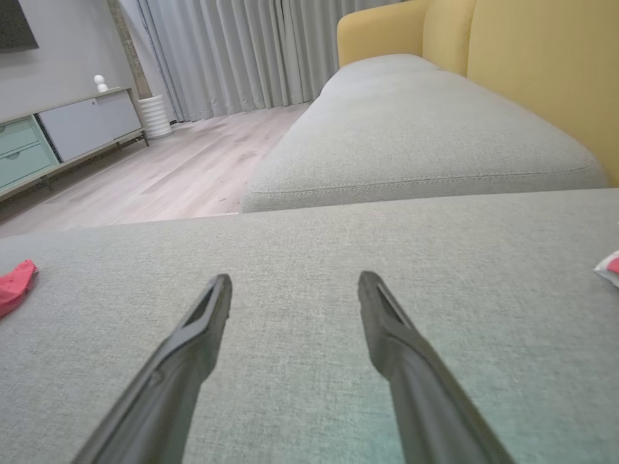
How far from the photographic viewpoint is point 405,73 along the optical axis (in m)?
1.24

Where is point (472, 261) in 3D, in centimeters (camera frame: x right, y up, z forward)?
(10.8, -2.0, 21.5)

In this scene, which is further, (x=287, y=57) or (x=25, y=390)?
(x=287, y=57)

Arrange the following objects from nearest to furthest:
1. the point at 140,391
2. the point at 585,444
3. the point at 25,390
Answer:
the point at 140,391, the point at 585,444, the point at 25,390

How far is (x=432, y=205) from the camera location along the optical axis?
312 millimetres

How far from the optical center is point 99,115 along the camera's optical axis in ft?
7.53

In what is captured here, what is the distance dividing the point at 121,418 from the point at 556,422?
0.15 metres

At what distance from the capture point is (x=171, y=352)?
7.3cm

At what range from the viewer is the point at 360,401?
13.6 cm

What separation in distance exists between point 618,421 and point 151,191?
6.184ft

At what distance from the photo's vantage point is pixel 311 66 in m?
3.32

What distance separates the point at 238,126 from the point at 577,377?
3059 millimetres

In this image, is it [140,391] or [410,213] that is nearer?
[140,391]

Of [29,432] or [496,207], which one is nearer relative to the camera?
[29,432]

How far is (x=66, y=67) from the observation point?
242.7 cm

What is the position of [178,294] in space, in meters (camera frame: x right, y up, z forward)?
(-0.095, -0.045, 0.223)

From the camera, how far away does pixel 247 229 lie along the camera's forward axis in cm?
31.7

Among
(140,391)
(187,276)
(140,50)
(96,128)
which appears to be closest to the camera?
(140,391)

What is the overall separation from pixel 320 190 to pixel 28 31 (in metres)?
2.81

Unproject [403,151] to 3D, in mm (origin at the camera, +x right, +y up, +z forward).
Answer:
(146, 125, 517)

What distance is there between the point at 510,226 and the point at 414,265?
9.5 cm

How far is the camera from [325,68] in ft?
10.84

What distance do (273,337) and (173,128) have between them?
3826 mm
